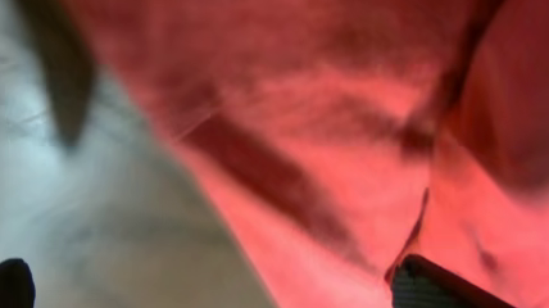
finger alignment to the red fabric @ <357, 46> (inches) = right by 1, then up by 2
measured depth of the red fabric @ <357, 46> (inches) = 4
